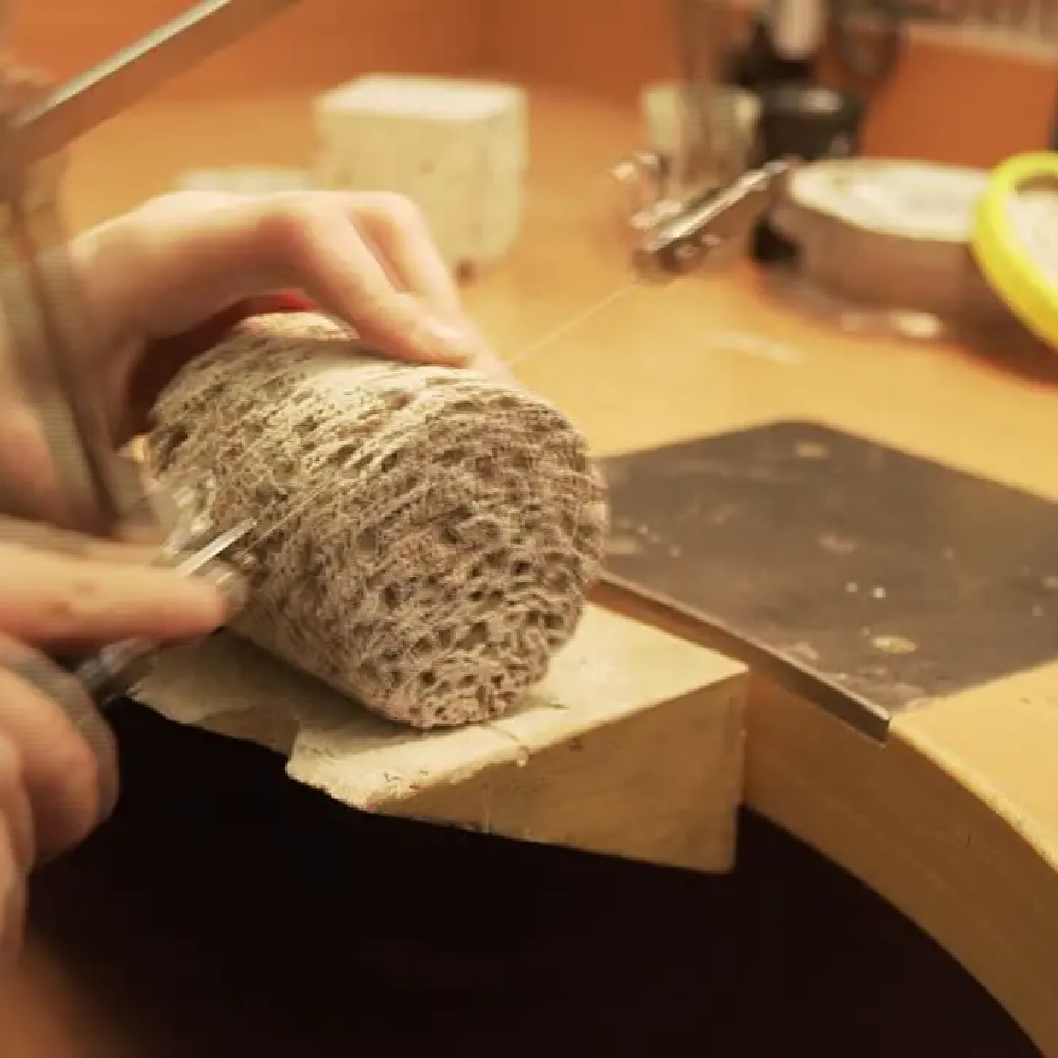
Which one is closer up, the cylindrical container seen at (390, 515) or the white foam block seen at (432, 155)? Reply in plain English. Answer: Of the cylindrical container seen at (390, 515) and the white foam block seen at (432, 155), the shallower in depth is the cylindrical container.
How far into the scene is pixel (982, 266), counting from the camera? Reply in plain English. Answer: Looking through the camera, pixel (982, 266) is about 71.8 cm away.
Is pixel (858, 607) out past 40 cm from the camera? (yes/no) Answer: yes
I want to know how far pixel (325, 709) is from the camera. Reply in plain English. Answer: From where the picture was taken, pixel (325, 709) is about 53.1 cm away.
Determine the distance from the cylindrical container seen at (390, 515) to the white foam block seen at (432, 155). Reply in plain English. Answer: The cylindrical container seen at (390, 515) and the white foam block seen at (432, 155) sit about 27.9 cm from each other.
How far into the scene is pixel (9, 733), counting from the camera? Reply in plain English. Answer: Judging by eye, pixel (9, 733) is 44.9 cm from the camera.
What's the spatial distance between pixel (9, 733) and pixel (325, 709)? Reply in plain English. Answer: A straight line from pixel (9, 733) to pixel (325, 709) would be 9.7 cm long.
